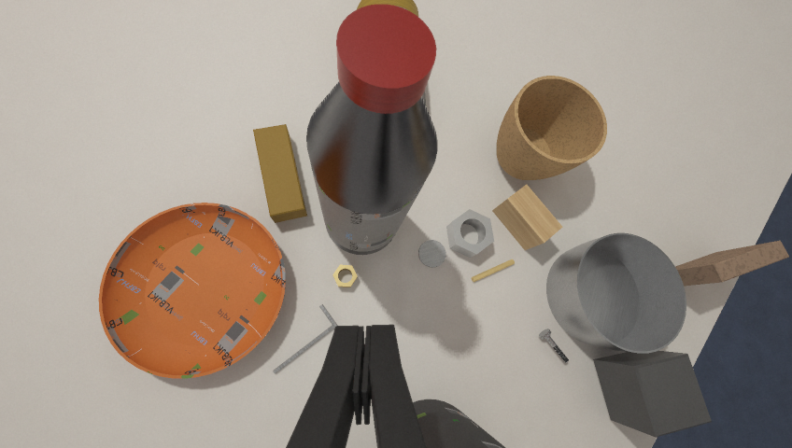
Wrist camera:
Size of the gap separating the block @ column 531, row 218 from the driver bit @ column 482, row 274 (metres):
0.015 m
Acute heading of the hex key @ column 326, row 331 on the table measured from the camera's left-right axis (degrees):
38 degrees
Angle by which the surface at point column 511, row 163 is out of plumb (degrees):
13 degrees
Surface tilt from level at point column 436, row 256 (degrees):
0 degrees
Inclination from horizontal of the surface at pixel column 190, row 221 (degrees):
38 degrees
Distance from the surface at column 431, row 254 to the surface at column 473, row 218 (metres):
0.044 m
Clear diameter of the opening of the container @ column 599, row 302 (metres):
0.083 m
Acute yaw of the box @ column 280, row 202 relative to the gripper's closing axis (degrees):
76 degrees
